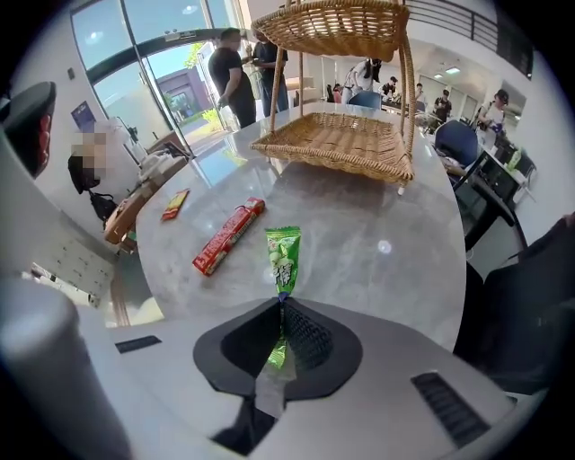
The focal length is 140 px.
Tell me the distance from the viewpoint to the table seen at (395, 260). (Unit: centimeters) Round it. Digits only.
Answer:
12
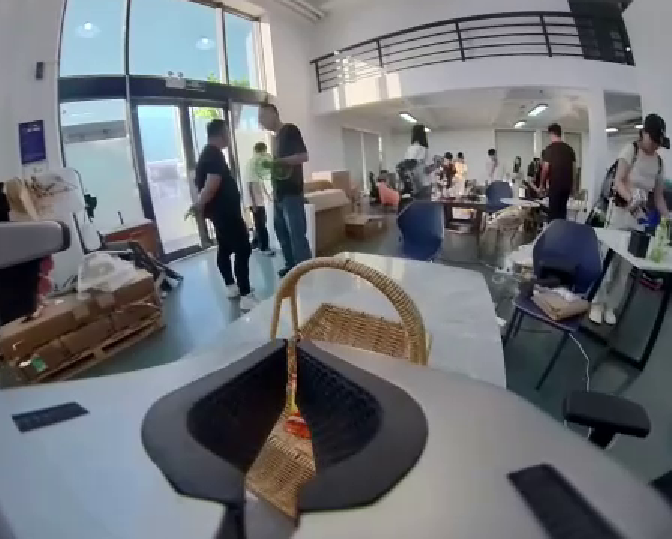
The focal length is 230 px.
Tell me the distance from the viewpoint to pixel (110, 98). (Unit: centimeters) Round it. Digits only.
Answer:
144
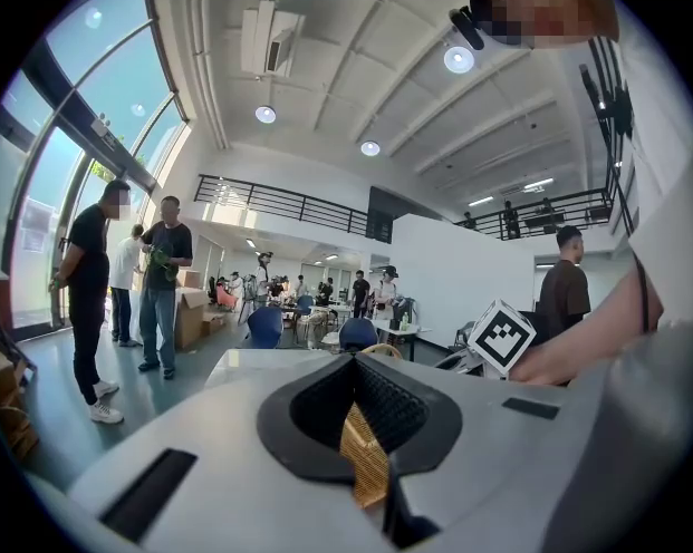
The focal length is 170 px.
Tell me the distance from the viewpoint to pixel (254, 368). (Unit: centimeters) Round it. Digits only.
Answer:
70
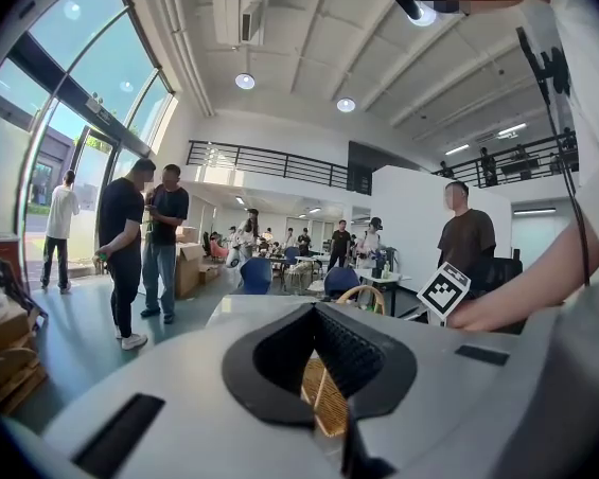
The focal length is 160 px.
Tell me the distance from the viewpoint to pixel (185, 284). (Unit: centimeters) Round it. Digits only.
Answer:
233
